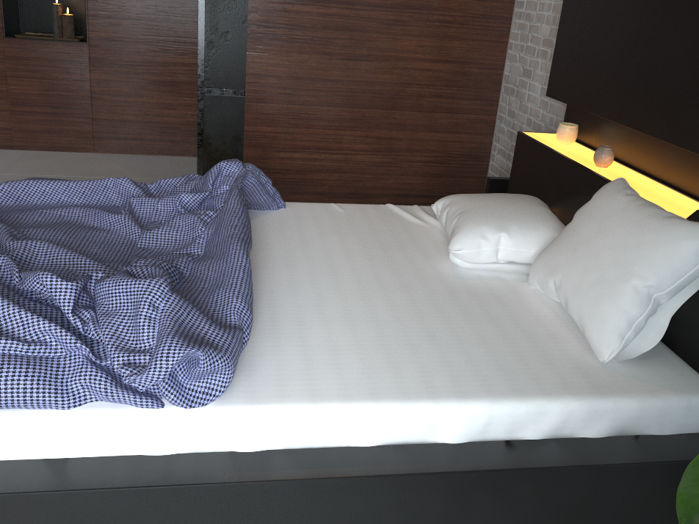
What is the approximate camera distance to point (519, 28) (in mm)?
3571

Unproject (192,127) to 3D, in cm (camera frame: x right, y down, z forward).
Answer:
(-118, -101, 482)

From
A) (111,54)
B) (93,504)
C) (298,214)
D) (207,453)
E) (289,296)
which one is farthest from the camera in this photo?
(111,54)

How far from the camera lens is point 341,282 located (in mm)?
2081

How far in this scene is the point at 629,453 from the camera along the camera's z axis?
160cm

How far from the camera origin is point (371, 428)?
1.52m

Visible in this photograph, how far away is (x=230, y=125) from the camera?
3746 millimetres

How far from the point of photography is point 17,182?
2226 mm

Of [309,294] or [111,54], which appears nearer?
[309,294]

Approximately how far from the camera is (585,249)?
190 cm

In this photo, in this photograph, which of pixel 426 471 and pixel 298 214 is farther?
pixel 298 214

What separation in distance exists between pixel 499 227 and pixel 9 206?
1.67 m

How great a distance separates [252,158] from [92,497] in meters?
2.63

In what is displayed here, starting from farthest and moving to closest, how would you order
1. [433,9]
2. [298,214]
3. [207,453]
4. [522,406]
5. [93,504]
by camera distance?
[433,9] > [298,214] > [522,406] > [207,453] > [93,504]

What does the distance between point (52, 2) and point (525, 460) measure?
4.68 metres

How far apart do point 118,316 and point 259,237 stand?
0.95 m

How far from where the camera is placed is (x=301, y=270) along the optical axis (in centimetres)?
214

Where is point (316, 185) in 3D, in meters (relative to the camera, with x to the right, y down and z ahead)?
(-0.20, -0.46, 3.88)

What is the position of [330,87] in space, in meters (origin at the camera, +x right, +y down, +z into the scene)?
(-0.11, -1.00, 3.65)

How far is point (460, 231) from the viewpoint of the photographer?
87.7 inches

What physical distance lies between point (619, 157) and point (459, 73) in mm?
1444

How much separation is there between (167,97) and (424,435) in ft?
12.6

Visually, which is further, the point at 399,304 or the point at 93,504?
the point at 399,304
